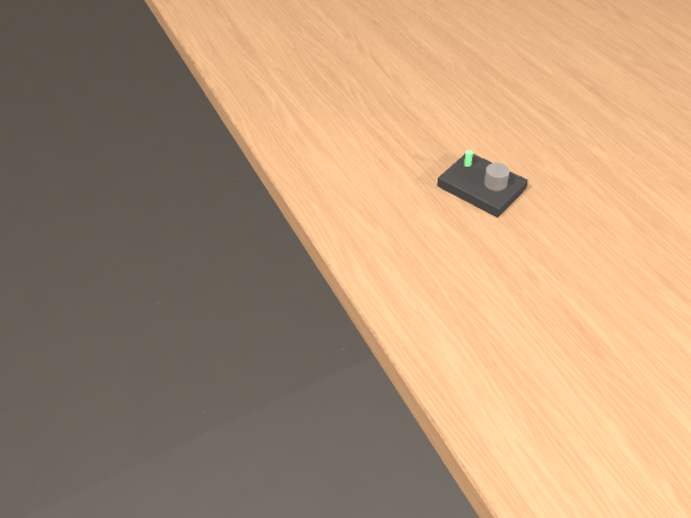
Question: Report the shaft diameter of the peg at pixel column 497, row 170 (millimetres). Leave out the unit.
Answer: 21

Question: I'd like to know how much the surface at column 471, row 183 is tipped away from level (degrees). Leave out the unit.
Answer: 1

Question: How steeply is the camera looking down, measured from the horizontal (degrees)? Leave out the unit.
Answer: 48

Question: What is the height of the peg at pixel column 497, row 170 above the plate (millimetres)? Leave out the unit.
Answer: 16

